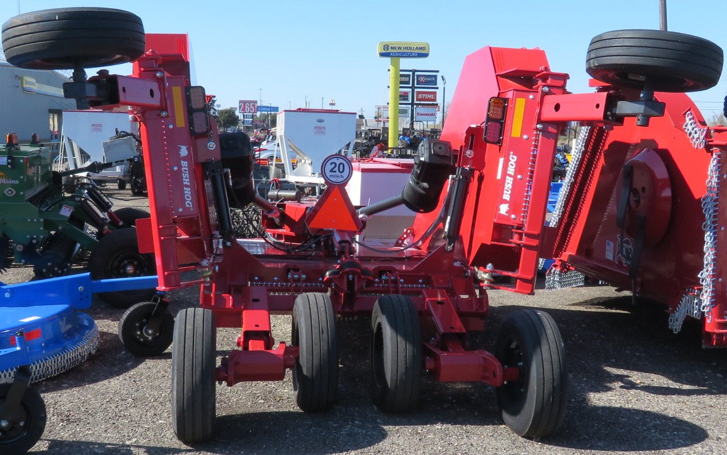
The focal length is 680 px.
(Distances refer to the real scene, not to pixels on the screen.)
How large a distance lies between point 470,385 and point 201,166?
2.44 metres

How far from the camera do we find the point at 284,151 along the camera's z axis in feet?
40.9

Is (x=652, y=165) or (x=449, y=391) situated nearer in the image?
(x=449, y=391)

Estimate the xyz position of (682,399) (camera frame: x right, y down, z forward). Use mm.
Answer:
(2188, 1177, 4648)

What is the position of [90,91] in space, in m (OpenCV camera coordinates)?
(-1.46, -0.72, 3.62)

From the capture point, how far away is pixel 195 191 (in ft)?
15.1

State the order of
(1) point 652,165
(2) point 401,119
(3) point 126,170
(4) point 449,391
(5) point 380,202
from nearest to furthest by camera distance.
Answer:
1. (4) point 449,391
2. (1) point 652,165
3. (5) point 380,202
4. (3) point 126,170
5. (2) point 401,119

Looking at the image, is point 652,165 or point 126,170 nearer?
point 652,165

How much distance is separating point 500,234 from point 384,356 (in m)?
1.30

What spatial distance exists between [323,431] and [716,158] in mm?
3227

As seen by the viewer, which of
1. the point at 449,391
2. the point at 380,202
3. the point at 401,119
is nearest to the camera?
the point at 449,391

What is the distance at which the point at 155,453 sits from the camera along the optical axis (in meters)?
3.59

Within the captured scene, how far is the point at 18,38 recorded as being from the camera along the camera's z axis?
341 cm

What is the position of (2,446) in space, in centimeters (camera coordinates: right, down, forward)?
(-178, 108, 335)

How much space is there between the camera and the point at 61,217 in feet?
23.1

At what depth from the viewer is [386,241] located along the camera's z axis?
7410mm

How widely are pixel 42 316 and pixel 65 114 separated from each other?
14143 millimetres

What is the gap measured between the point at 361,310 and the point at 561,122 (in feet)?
6.20

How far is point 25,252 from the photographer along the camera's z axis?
703cm

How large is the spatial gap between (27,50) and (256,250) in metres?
2.87

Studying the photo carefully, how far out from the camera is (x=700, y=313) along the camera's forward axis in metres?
4.93

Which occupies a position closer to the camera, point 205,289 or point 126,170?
point 205,289

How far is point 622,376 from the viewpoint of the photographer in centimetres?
509
